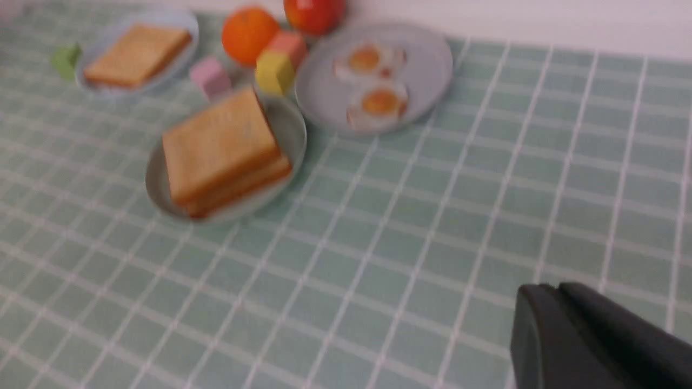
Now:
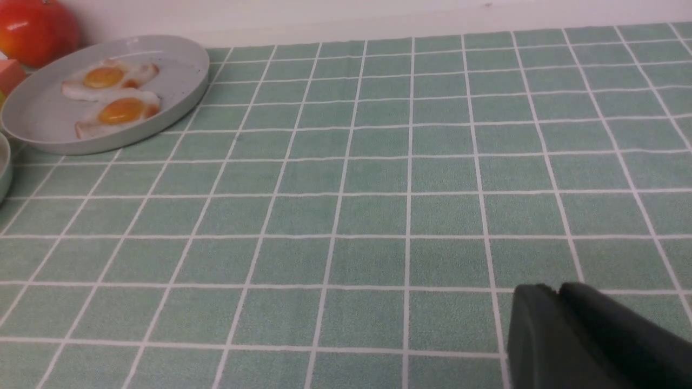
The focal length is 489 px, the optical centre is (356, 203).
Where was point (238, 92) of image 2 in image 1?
[471, 94]
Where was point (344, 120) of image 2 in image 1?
[563, 145]
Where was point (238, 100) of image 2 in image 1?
[471, 102]
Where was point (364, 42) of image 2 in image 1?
[594, 53]
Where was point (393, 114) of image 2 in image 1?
[610, 149]
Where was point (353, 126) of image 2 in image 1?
[571, 154]
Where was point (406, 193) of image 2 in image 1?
[607, 237]
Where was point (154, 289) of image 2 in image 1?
[404, 270]
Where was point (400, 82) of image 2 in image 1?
[624, 110]
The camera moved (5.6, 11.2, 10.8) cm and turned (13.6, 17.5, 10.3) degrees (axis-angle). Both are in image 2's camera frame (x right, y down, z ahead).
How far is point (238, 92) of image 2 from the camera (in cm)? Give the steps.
In image 1: (471, 94)
Lens distortion: small
With the camera's turn undone = (471, 94) rotated by (-13.6, -17.5, -10.3) degrees = (309, 208)
Disparity in y = 208 - 92 = 116 px
Pixels from centre = 208 - 203 = 5 px
Depth = (focal length * move down - pixels from centre * move ahead) / disparity = (489 * 11.2 - 5 * 10.8) / 116 = (5476.8 - 54) / 116 = 5422.8 / 116 = 46.7 cm
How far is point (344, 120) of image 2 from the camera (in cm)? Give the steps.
In image 1: (563, 145)
Lens distortion: small
With the camera's turn undone = (563, 145) rotated by (-13.6, -17.5, -10.3) degrees = (400, 241)
Disparity in y = 241 - 120 = 121 px
Pixels from centre = 241 - 203 = 38 px
Depth = (focal length * move down - pixels from centre * move ahead) / disparity = (489 * 11.2 - 38 * 10.8) / 121 = (5476.8 - 410.4) / 121 = 5066.4 / 121 = 41.9 cm
